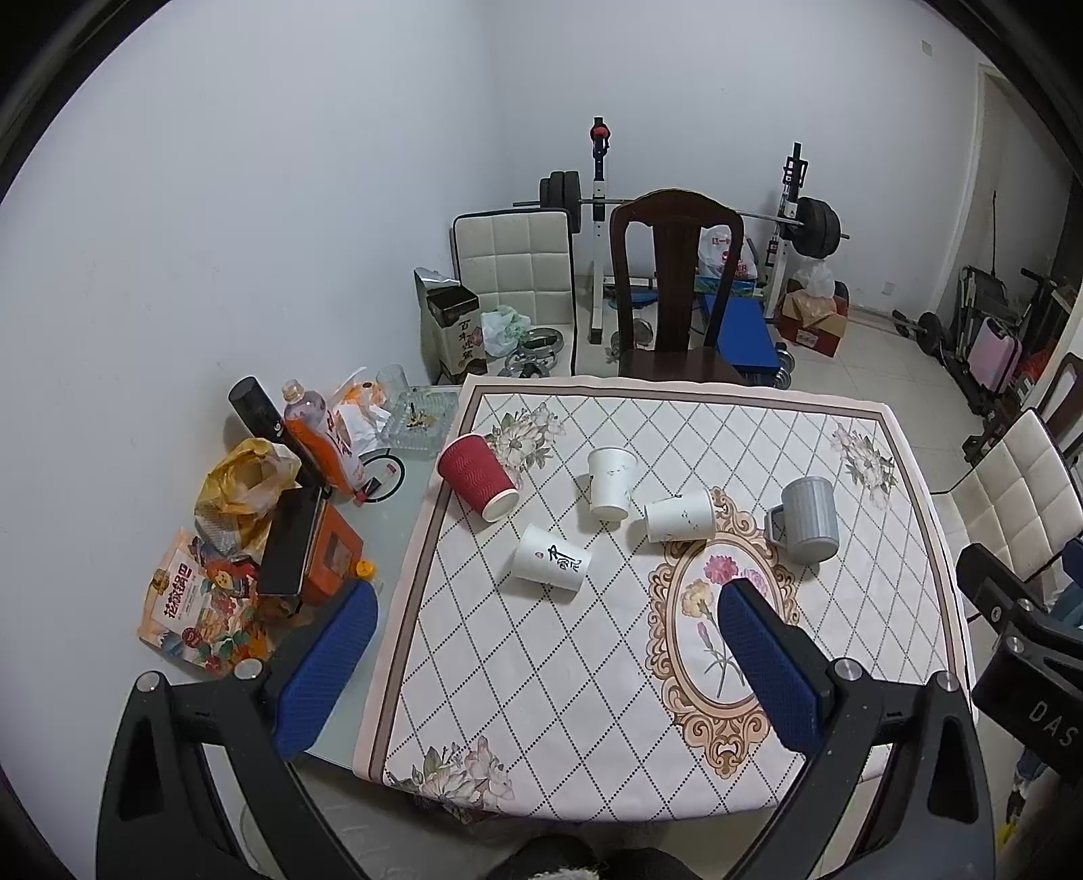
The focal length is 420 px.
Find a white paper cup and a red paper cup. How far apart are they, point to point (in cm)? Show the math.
White paper cup: pixel (547, 557), depth ~ 48.9 cm
Red paper cup: pixel (468, 462), depth ~ 57.3 cm
Difference across the image ~ 15.7 cm
Depth difference = 57.3 - 48.9 = 8.4 cm
Straight-line distance = sqrt(difference across the image**2 + depth difference**2) = sqrt(15.7**2 + 8.4**2) = 17.8 cm
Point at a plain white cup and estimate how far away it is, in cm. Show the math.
Position in the image: (614, 466)
Edges: (612, 447), (612, 521)
Size in pixels = 521 - 447 = 74 px
Physical size ~ 10.3 cm
Distance from the camera = focal length * physical size / size in pixels = 420 * 10.3 / 74 = 58.5 cm
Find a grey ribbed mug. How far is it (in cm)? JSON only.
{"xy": [803, 524], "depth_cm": 47.2}
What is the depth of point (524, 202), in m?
1.957
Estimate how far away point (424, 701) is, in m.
0.437
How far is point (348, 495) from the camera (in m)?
0.643
